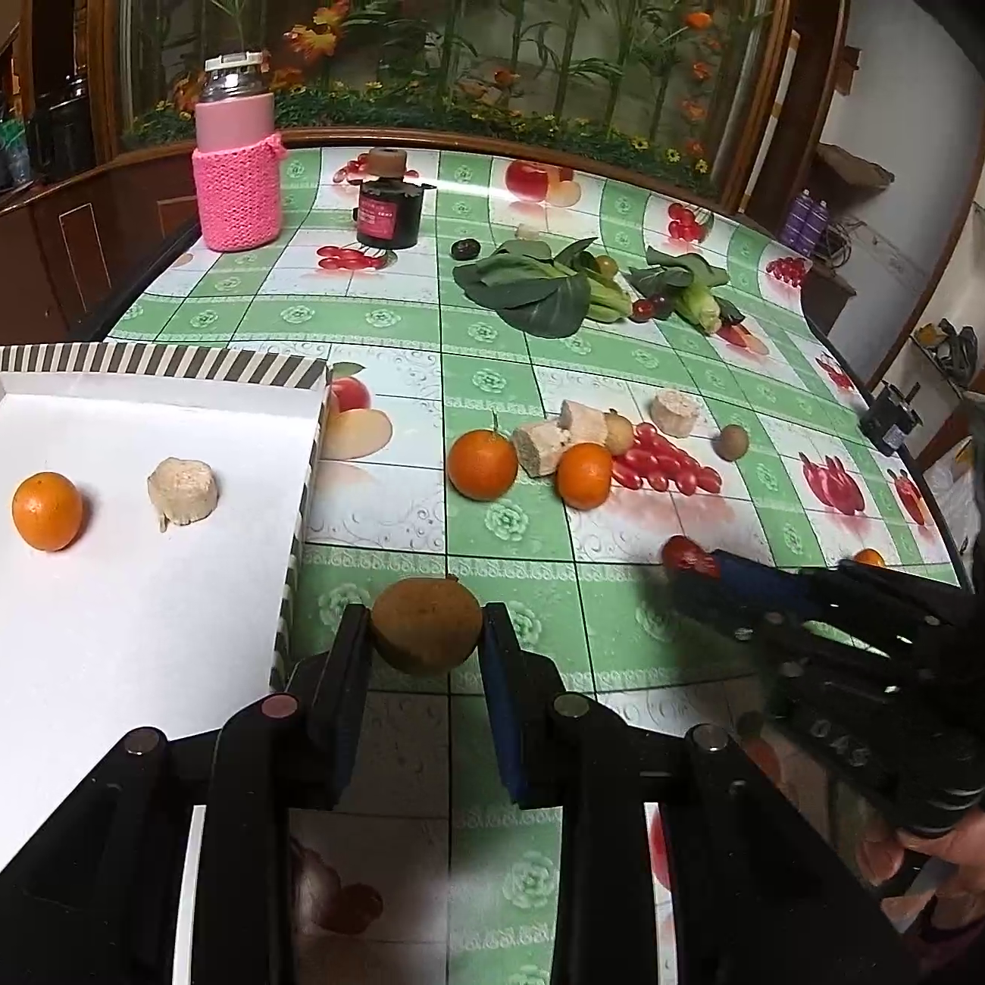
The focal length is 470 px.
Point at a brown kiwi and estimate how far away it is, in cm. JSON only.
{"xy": [426, 617], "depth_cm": 10.7}
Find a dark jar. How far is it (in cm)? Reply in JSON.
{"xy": [389, 207], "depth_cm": 34.0}
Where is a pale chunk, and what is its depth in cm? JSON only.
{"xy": [182, 492], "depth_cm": 17.4}
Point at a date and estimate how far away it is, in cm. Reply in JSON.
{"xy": [682, 551], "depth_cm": 16.3}
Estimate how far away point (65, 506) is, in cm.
15.3
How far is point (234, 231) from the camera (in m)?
0.334
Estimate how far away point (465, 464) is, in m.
0.198
